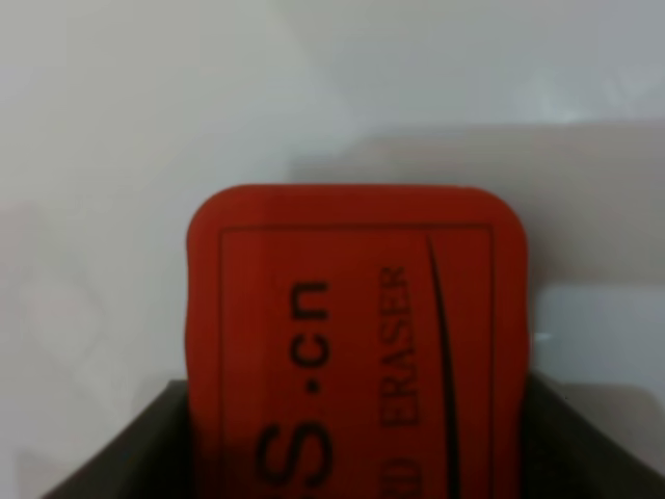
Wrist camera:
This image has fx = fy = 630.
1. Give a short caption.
Red board eraser up close
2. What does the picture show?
A close-up of a red board eraser with black lettering in front of a pale, glossy surface.
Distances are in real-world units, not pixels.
3. need distance the point at 211,60 to the point at 339,32
Roughly 2.8 cm.
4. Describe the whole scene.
A red, rounded-corner board eraser fills the lower middle of the view, with sideways black text including "S.cn" and "ERASER" and a dark tapering stripe. Dark shapes, probably the gripper's fingers, sit on either side of it at the bottom edge. Behind it is a blurry, pale grey, shiny surface with soft shadows and reflections.
